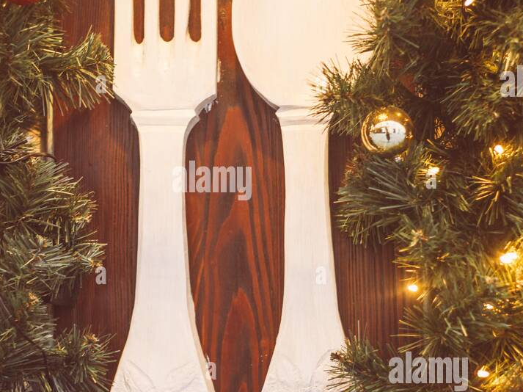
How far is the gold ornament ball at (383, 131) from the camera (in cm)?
109.2
